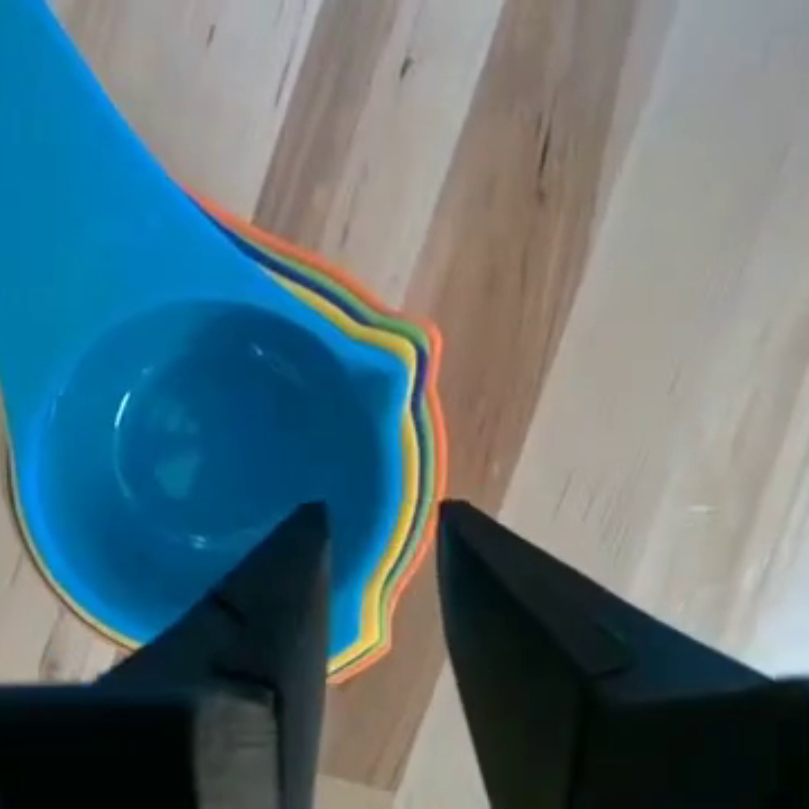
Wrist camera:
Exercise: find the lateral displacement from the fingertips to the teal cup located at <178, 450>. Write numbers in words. left four centimetres
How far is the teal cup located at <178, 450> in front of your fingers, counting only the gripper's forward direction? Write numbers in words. three centimetres
